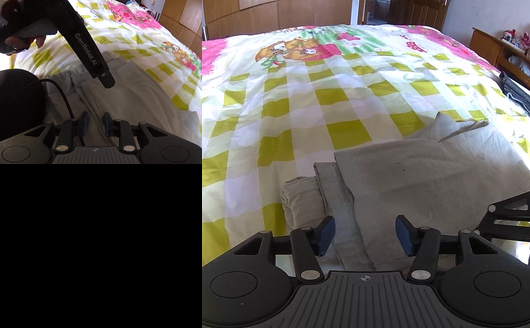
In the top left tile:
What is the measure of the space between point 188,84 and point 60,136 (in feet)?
1.375

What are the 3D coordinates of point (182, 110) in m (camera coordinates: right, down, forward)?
(0.201, 0.066, 0.223)

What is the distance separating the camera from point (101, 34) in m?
0.429

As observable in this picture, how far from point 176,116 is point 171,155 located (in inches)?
7.03

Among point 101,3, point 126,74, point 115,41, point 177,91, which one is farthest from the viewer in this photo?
point 101,3

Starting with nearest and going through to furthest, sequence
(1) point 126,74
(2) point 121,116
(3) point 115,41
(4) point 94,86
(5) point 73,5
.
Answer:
(2) point 121,116 → (4) point 94,86 → (1) point 126,74 → (3) point 115,41 → (5) point 73,5

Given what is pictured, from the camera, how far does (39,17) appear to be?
0.278 feet

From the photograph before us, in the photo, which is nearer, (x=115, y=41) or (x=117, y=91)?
(x=117, y=91)

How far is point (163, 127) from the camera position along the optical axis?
15.7 cm

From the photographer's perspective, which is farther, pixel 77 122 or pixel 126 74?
pixel 126 74

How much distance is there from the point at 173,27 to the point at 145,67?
86.35 inches

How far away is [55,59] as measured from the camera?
0.281 m

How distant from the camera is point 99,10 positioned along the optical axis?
674 mm

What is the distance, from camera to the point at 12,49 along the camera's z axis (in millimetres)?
116

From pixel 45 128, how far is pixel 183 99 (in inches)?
12.74

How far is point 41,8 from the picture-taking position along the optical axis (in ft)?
0.259

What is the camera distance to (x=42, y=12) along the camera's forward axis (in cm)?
8.1

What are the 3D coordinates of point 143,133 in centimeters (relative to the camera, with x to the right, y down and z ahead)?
(3.1, 3.6, 7.2)

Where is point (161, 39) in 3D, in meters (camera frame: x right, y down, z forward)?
(0.457, -0.326, 0.740)

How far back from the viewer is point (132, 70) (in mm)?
224

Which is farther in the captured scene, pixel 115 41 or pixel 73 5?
pixel 73 5

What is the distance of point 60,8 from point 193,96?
15.41 inches

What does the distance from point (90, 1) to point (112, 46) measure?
0.521m
